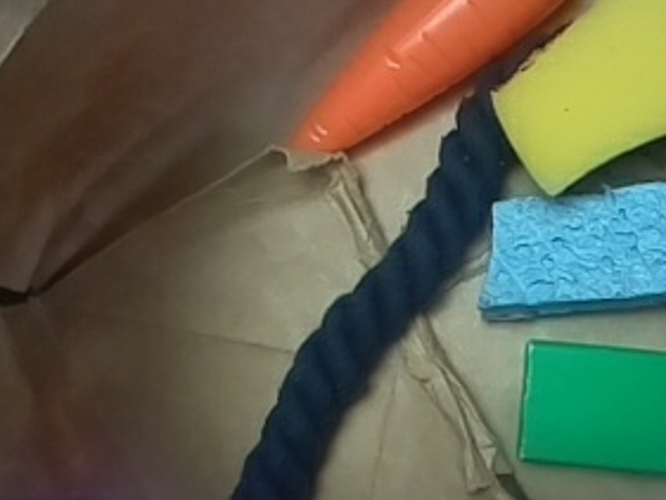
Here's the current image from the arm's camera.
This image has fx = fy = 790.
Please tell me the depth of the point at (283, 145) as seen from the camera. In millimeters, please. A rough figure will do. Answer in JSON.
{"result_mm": 216}
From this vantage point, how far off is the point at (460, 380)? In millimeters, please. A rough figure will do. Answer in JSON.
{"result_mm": 201}
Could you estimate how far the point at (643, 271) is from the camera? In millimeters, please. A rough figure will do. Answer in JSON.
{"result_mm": 172}
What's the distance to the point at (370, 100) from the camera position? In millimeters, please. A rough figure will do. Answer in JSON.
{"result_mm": 201}
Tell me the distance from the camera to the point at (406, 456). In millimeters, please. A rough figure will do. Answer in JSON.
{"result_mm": 200}
